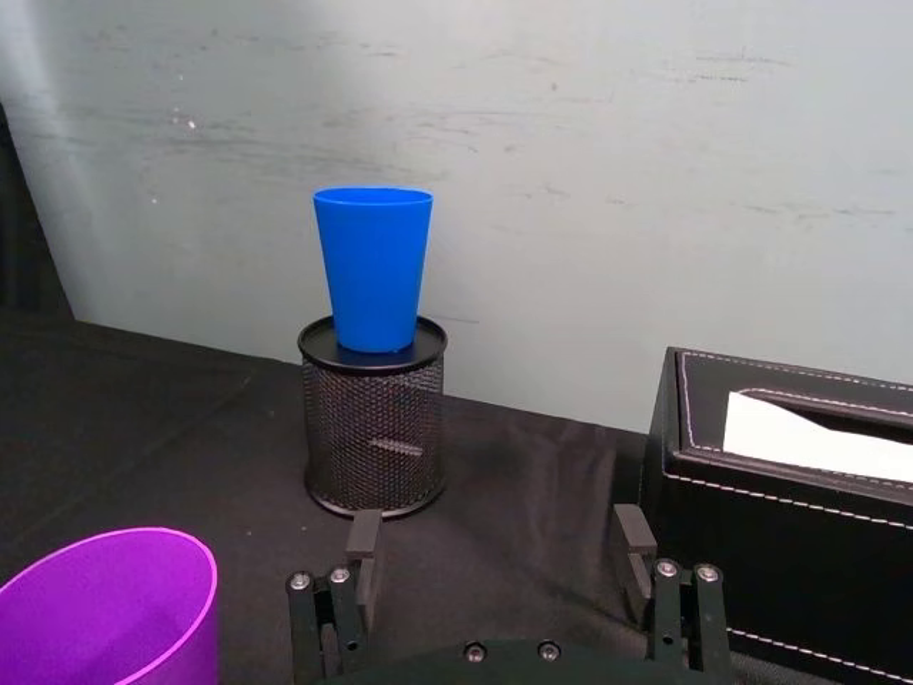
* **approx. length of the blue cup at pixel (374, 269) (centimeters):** 9.6
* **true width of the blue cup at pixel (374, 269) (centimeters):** 5.2
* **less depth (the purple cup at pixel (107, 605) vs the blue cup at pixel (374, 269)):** purple cup
